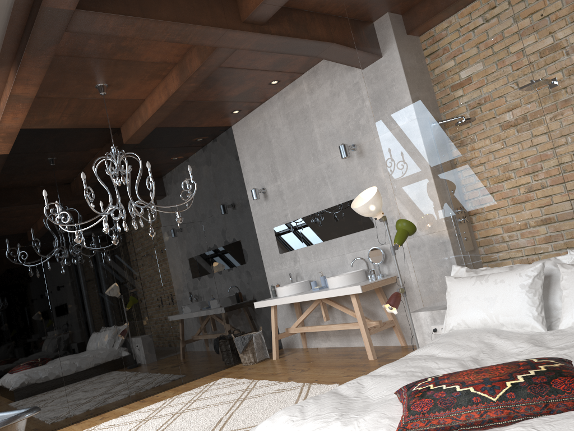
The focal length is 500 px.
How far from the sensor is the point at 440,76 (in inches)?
155

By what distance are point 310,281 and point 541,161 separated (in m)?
3.61

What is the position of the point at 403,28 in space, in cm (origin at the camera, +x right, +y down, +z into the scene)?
(97, -156, 415)

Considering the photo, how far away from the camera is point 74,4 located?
10.5 feet

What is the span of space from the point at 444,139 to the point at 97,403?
4.61 meters

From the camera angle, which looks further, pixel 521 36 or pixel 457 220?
pixel 457 220

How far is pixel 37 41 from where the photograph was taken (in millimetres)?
3538

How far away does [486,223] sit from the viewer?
3.78 meters

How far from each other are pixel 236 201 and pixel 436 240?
3708mm

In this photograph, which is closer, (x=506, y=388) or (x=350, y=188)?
(x=506, y=388)

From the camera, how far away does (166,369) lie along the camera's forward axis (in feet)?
20.0

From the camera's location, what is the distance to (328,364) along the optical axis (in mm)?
5335

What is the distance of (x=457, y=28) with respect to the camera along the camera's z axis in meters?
3.77

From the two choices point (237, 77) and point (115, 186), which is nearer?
point (115, 186)

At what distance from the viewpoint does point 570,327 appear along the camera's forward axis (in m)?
2.76

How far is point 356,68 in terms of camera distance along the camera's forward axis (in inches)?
214

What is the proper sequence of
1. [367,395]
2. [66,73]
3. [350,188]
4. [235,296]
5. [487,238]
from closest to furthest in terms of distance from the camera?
1. [367,395]
2. [487,238]
3. [66,73]
4. [350,188]
5. [235,296]

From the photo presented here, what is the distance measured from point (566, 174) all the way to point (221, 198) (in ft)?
15.5

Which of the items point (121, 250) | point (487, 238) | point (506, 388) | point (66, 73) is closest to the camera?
point (506, 388)

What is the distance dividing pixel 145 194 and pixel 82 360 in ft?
6.99

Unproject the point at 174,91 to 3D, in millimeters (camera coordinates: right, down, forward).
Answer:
(-1167, -1290, 5164)

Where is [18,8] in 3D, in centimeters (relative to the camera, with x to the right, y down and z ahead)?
(-179, -138, 331)

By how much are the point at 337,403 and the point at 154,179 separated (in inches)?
189
